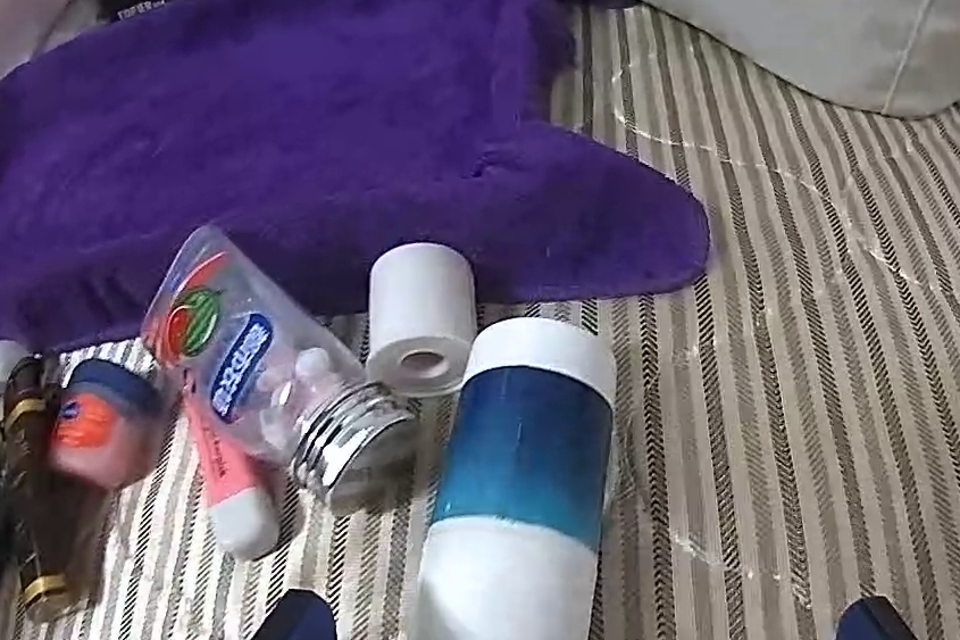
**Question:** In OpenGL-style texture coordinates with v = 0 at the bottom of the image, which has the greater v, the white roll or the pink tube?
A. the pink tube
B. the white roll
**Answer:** B

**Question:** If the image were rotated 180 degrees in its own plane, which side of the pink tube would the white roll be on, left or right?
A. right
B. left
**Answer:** B

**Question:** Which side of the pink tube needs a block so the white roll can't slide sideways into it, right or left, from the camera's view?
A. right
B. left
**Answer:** A

